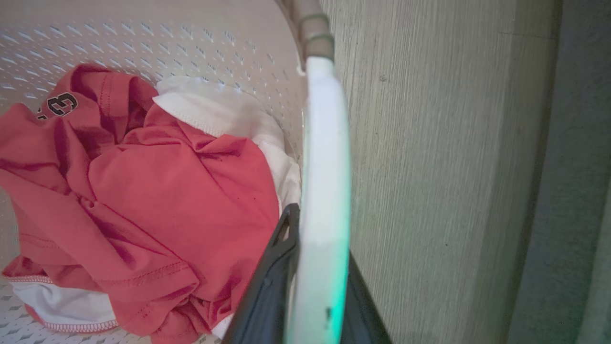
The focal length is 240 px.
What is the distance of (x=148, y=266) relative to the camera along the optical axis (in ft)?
0.534

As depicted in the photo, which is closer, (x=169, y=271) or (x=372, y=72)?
(x=169, y=271)

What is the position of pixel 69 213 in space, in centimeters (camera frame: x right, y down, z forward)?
(-16.8, 3.2, 16.3)

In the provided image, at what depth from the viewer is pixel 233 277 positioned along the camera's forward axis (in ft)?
0.565

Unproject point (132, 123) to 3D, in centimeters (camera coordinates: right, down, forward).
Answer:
(-14.2, -3.8, 19.3)

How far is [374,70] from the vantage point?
23.1 centimetres

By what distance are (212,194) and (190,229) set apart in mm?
30

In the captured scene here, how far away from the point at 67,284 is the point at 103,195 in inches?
2.98

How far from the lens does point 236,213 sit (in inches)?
6.92

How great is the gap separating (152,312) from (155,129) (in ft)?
0.447

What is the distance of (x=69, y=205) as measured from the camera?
6.50 inches

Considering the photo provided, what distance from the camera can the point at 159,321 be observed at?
0.168 meters

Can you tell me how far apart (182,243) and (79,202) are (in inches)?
3.29

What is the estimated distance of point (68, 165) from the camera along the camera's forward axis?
17.5 cm

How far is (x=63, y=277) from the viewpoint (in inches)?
6.76

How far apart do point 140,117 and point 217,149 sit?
0.246 feet

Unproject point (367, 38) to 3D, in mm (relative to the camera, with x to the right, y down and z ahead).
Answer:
(61, -127, 227)

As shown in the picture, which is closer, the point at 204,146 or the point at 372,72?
the point at 204,146

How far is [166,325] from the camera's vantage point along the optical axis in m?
0.171

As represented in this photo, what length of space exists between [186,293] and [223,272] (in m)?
0.031
